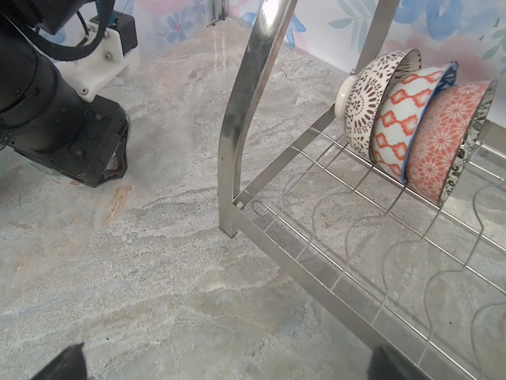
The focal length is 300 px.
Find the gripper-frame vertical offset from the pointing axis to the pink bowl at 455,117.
up by 2.5cm
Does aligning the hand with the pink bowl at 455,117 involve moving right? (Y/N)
Y
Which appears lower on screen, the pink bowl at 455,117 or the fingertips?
the fingertips
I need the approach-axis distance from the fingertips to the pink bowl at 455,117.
roughly 19.1cm
